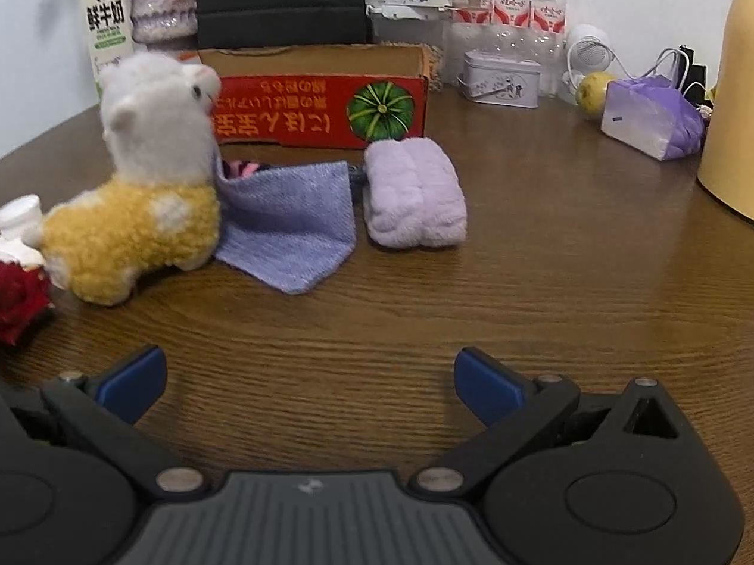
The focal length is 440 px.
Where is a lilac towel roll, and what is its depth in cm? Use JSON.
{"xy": [415, 204], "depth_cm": 23.3}
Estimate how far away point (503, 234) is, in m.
0.265
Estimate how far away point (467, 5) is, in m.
0.493
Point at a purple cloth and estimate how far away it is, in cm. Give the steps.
Location: (289, 231)
Opposite edges: (283, 291), (286, 166)
Apparent span = sqrt((286 - 283)^2 + (291 - 166)^2) = 125 px
Physical span: about 6.6 cm
Distance = focal length * physical span / apparent span = 440 * 6.6 / 125 = 23.2 cm
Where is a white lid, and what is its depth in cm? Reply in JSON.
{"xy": [18, 212], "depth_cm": 27.0}
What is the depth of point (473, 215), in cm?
28.9
